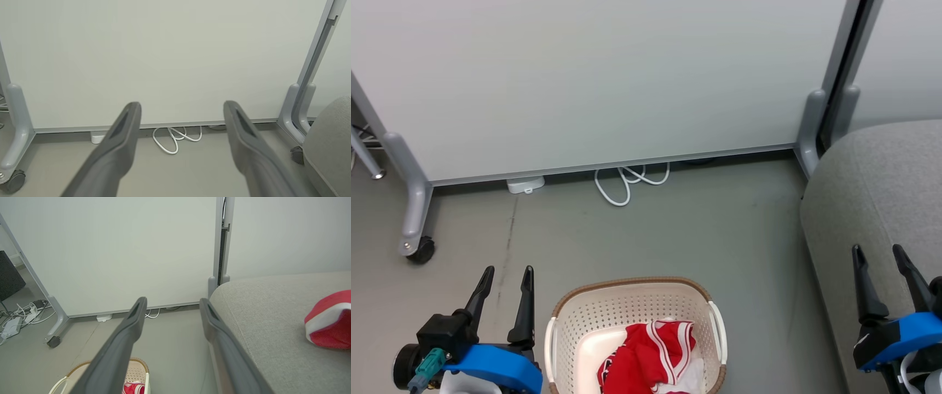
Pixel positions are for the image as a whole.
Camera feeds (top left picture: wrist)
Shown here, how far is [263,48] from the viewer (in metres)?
0.725

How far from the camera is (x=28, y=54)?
2.057 ft

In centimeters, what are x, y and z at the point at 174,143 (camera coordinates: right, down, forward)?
(0.0, 17.2, 84.8)

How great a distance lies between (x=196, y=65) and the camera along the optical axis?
2.364 ft

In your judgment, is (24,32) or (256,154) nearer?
(256,154)

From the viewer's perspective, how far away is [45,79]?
673 millimetres

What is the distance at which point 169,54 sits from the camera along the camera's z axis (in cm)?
68.7

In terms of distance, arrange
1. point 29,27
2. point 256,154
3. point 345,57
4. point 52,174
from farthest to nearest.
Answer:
point 345,57
point 52,174
point 29,27
point 256,154

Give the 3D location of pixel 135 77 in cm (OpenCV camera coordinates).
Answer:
(-12.8, -6.8, 71.1)

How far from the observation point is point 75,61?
2.154 ft

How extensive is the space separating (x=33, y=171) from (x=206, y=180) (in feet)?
1.764

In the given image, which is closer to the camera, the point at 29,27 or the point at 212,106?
the point at 29,27

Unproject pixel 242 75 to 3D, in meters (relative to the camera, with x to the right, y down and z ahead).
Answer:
(0.240, -0.082, 0.769)

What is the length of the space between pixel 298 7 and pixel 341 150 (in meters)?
0.447

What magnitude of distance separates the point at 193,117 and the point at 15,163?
0.564m

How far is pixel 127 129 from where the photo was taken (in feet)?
0.290

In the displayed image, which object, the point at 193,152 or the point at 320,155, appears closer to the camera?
the point at 320,155

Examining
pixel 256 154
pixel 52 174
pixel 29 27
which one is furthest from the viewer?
pixel 52 174

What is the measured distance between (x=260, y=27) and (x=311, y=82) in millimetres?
347

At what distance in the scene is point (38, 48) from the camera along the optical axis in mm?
623

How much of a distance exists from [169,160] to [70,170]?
31.6 centimetres

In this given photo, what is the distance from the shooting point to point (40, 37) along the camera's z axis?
1.997 feet

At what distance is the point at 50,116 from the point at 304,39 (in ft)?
2.926
